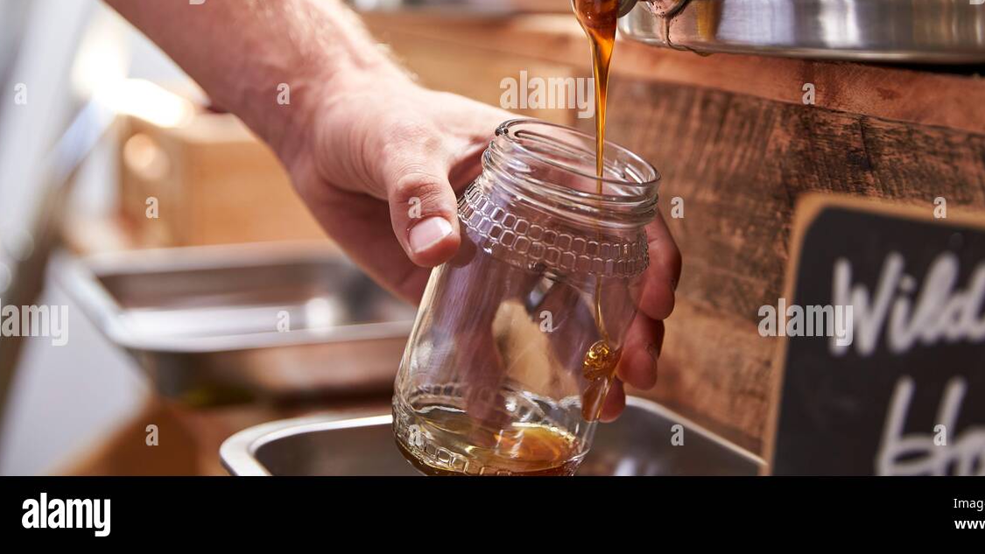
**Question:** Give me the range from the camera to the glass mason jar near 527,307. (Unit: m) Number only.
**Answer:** 0.688

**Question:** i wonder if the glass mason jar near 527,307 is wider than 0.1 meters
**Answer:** No.

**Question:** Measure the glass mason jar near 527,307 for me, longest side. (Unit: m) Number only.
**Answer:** 0.137

